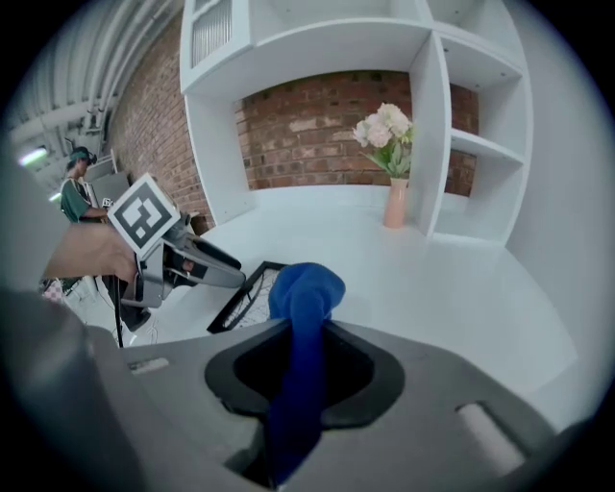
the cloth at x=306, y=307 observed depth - 0.100 m
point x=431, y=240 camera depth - 0.299 m
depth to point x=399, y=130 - 0.196 m
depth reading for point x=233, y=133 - 0.501 m
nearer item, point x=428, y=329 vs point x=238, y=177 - Point x=428, y=329
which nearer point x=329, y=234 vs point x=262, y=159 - Point x=329, y=234
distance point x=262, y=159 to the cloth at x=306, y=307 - 0.752 m
